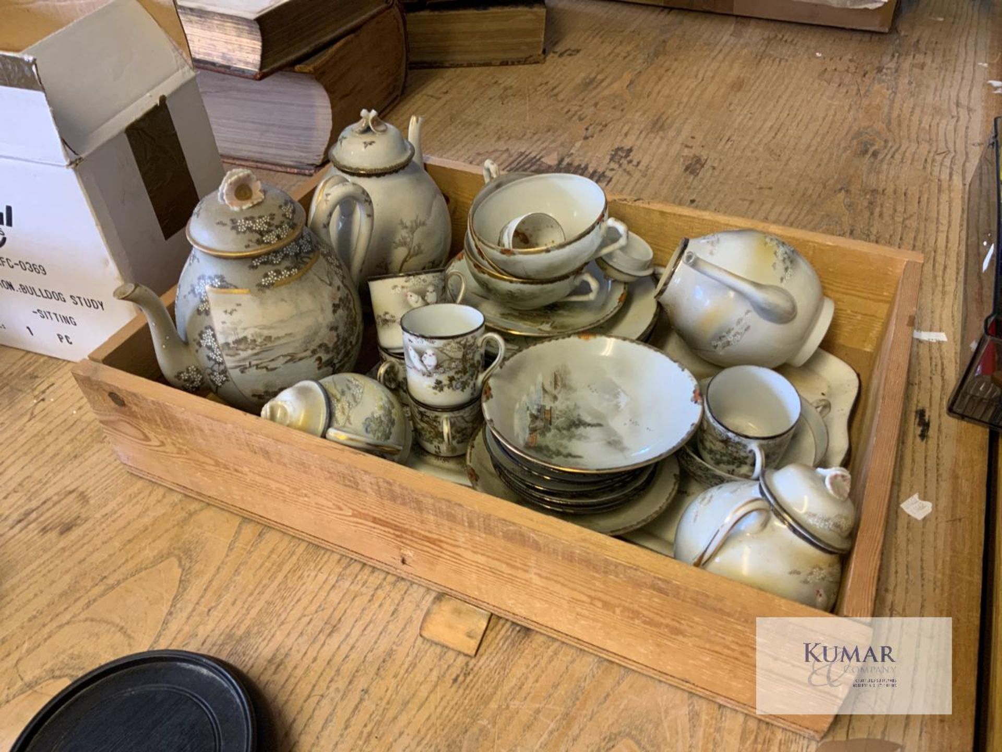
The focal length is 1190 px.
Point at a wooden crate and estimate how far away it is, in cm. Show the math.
Position in the image: (524, 539)
Endpoints: (121, 460), (885, 484)
Apparent size = √((885 − 121)² + (484 − 460)²) = 764 px
True size ≈ 46.4 cm
Distance = focal length × true size / apparent size = 1190 × 46.4 / 764 = 72.3 cm
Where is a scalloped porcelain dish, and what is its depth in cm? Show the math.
Position in the image: (592, 404)
Endpoints: (482, 402), (701, 406)
Apparent size = √((701 − 482)² + (406 − 402)²) = 219 px
True size ≈ 14.5 cm
Distance = focal length × true size / apparent size = 1190 × 14.5 / 219 = 78.8 cm
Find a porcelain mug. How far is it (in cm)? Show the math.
Position in the image: (748, 420)
Endpoints: (725, 471), (770, 369)
Apparent size = √((770 − 725)² + (471 − 369)²) = 111 px
True size ≈ 7.4 cm
Distance = focal length × true size / apparent size = 1190 × 7.4 / 111 = 79.3 cm
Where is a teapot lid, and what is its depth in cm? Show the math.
Position in the image: (245, 218)
Endpoints: (188, 225), (303, 211)
Apparent size = √((303 − 188)² + (225 − 211)²) = 116 px
True size ≈ 7.3 cm
Distance = focal length × true size / apparent size = 1190 × 7.3 / 116 = 74.9 cm
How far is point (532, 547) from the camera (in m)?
0.674
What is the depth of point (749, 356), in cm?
81.9
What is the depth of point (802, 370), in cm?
86.9
